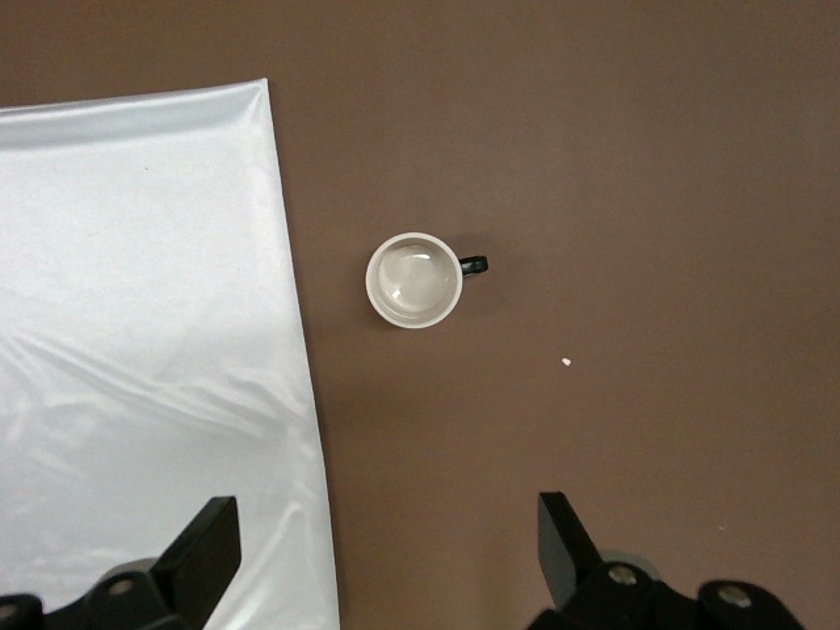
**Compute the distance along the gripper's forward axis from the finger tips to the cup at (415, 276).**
16.7 inches.

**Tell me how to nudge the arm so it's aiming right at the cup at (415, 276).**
Right 0.2 inches; up 2.3 inches.

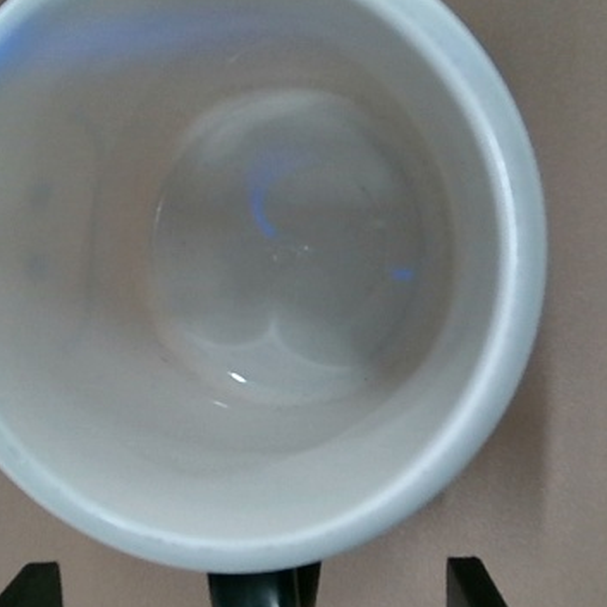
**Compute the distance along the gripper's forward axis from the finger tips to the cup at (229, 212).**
1.1 inches.

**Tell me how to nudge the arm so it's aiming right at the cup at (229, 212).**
Left 0.3 inches; up 3.5 inches.

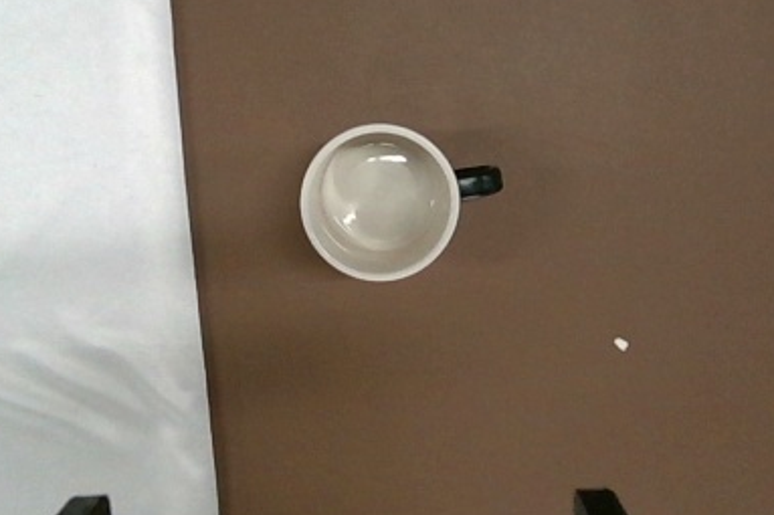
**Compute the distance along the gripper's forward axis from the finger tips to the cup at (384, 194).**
15.4 inches.

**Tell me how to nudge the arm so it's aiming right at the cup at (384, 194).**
Right 0.2 inches; up 1.3 inches.

